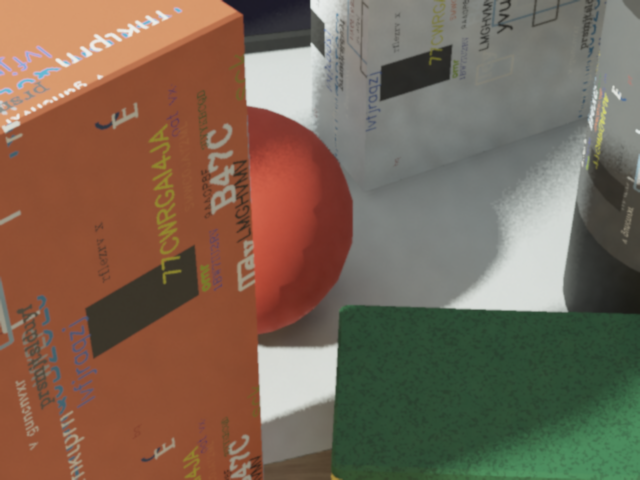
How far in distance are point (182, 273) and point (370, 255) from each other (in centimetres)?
17.7

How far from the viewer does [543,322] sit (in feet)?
1.34

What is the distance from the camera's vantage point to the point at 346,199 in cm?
43.4

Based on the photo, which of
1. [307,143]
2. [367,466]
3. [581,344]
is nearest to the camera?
[367,466]

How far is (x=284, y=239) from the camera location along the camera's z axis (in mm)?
414

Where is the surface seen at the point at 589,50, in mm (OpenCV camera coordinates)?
(97, -68, 515)

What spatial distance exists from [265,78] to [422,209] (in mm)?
96

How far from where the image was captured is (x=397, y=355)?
0.40m

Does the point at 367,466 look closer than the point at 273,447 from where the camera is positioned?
Yes

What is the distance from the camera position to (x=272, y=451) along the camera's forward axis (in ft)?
1.38

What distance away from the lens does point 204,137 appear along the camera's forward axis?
0.29m

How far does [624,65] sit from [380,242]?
128 millimetres

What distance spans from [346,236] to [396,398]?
0.07 meters

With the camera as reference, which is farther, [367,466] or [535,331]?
[535,331]

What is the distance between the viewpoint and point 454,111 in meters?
0.50

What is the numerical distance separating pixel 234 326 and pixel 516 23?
0.652 feet

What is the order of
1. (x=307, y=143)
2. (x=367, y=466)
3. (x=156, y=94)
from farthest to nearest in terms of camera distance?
(x=307, y=143) → (x=367, y=466) → (x=156, y=94)

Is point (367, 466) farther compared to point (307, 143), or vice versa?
point (307, 143)

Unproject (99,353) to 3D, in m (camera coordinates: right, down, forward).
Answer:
(-0.047, 0.024, 0.308)

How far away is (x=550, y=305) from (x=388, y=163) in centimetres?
7.9

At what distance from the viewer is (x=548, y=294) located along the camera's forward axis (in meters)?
0.47

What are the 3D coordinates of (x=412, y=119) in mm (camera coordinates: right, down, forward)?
(32, -42, 494)

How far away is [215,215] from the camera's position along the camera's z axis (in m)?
0.31
